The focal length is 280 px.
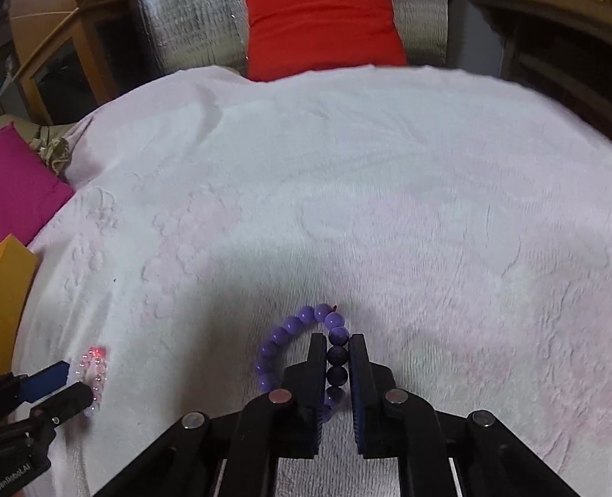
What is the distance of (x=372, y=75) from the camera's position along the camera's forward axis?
0.414 m

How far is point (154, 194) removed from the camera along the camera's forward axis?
27.6 centimetres

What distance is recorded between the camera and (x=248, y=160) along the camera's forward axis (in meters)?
0.268

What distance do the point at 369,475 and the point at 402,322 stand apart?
3.12 inches

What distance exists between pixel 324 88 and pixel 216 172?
238 millimetres

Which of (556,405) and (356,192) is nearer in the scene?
(556,405)

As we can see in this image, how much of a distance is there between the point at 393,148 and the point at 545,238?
0.491 ft

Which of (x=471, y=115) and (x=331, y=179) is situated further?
(x=471, y=115)

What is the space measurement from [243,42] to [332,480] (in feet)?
3.406

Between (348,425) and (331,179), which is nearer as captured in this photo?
(348,425)

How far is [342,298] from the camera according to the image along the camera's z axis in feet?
0.503

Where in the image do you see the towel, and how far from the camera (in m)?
[421, 197], 0.187 m

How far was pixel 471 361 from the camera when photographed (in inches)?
4.51

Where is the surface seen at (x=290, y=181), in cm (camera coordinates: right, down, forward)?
(-1.3, -5.4, 22.5)

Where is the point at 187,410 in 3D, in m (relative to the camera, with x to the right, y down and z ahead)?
(-0.068, 0.087, 0.128)

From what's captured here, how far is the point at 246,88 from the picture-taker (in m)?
0.465

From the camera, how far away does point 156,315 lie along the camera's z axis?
0.176 meters

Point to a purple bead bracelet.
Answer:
(283, 339)

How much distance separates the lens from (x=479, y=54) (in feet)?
2.195
